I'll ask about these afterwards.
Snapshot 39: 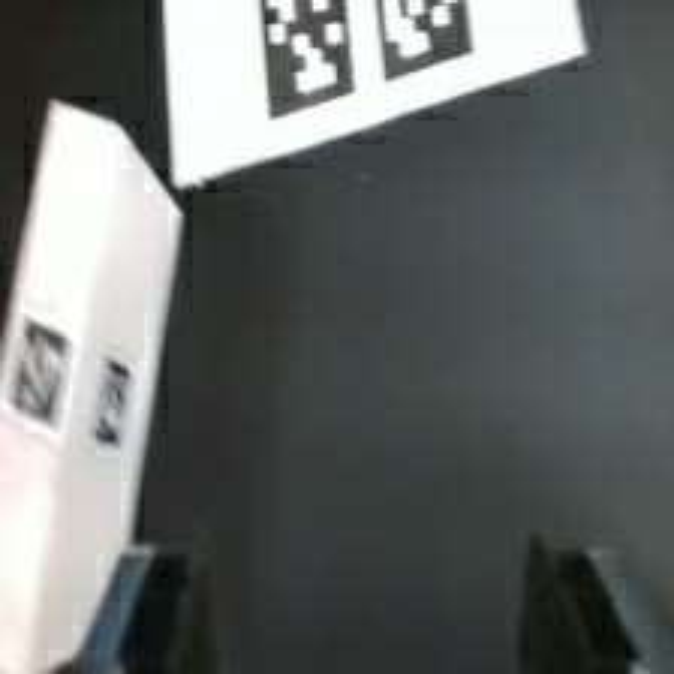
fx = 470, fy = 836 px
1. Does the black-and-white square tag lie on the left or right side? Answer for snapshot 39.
Left.
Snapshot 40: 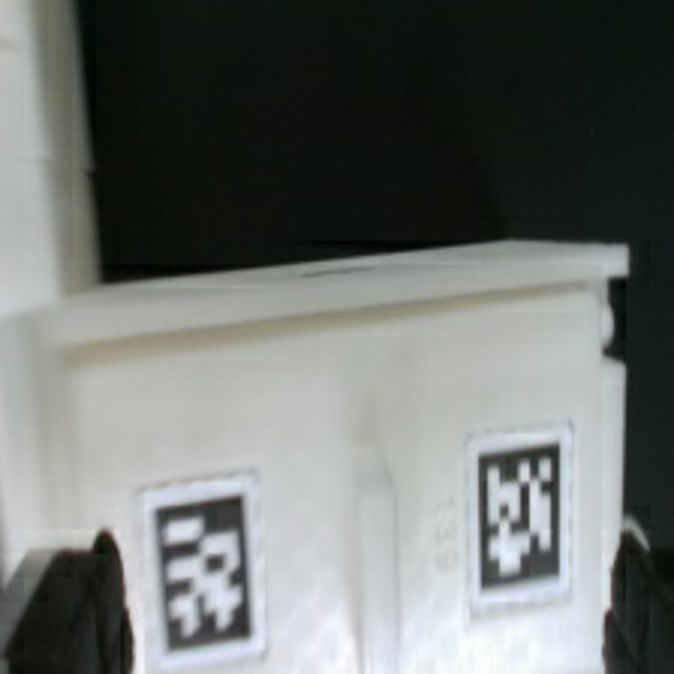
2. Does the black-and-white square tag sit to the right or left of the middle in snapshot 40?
Right.
